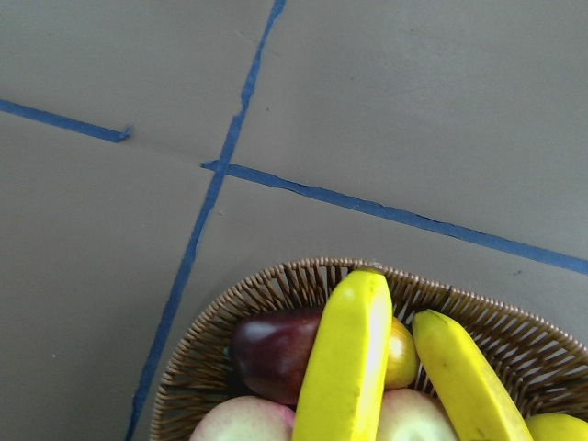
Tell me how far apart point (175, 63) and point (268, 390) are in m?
0.277

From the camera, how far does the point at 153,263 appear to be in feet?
1.114

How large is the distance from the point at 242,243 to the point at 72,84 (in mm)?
209

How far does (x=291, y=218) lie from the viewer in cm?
33.6

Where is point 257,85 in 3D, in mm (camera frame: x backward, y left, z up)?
(-358, 31, 112)

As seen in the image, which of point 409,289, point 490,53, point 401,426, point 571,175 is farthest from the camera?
point 490,53

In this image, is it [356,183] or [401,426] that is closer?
[401,426]

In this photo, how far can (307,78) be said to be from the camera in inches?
13.98

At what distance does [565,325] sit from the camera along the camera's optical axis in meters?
0.307

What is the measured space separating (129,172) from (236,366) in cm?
18.6

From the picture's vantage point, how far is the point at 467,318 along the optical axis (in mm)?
283

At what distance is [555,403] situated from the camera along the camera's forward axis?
0.284 meters

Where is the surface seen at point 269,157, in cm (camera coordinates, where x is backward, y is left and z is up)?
(-34.6, 2.1, 5.0)

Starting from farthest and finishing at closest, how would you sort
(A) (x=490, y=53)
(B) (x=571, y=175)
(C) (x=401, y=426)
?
(A) (x=490, y=53) → (B) (x=571, y=175) → (C) (x=401, y=426)

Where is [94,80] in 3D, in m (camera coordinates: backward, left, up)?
(-0.371, 0.176, 0.121)

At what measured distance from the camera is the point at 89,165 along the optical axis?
0.358 m

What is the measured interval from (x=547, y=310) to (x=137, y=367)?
310mm

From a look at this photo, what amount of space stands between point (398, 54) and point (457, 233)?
15.5cm

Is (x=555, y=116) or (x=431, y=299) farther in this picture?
(x=555, y=116)

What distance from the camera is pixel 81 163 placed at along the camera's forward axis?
1.177ft

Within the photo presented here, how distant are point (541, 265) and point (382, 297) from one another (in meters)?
0.159

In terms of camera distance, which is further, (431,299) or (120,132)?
(120,132)

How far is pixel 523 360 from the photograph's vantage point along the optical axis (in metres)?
0.288
